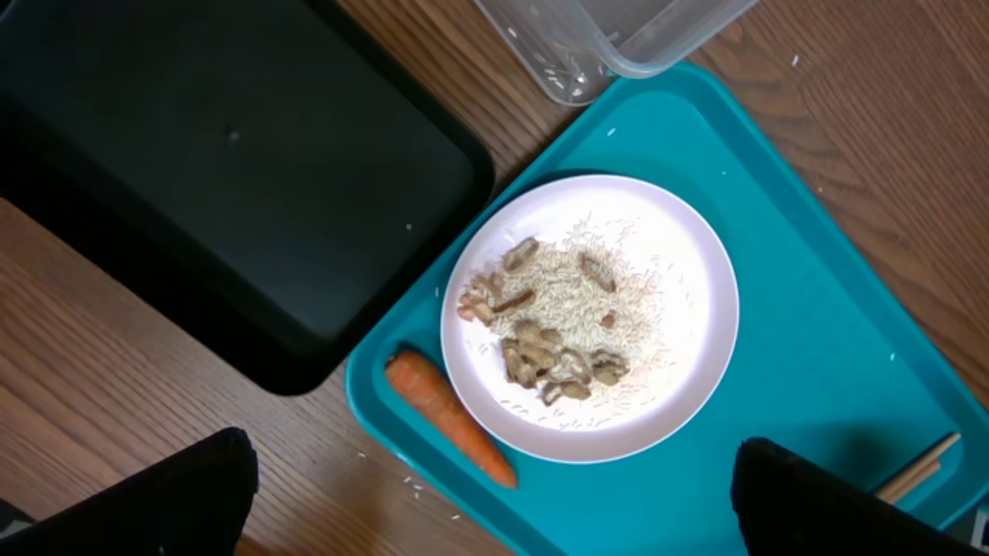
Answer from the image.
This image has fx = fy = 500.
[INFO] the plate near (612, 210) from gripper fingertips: 0.238m.
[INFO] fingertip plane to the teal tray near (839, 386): 0.214m.
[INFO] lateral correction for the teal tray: Right.
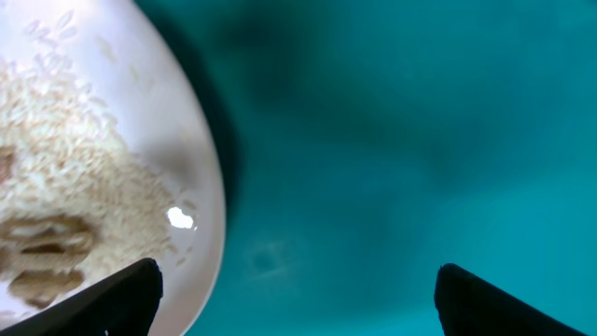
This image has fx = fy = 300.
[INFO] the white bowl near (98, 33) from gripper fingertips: 0.104m.
